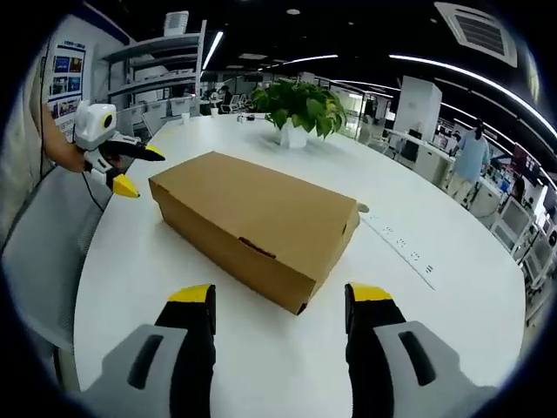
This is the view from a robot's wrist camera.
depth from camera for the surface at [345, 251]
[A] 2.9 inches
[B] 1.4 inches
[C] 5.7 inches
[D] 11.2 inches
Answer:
D
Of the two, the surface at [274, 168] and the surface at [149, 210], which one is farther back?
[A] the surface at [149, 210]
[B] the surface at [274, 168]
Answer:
B
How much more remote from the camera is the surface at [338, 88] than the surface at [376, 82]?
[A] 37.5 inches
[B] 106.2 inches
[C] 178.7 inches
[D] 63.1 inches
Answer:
A
